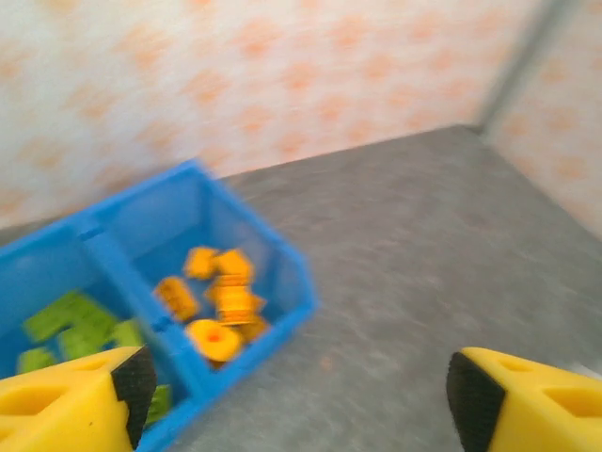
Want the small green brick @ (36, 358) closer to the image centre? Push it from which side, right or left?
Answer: left
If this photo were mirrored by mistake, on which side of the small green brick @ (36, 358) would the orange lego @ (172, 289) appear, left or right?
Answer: left
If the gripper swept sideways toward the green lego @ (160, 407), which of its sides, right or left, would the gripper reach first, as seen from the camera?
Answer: right
